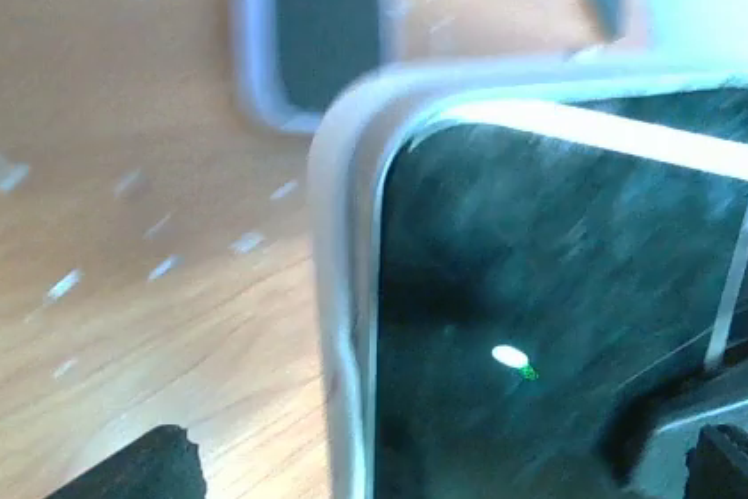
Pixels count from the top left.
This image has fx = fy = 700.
To land the fingertips on the phone @ (533, 221), translate the gripper 12 millimetres right, 30 millimetres up and 15 millimetres forward.
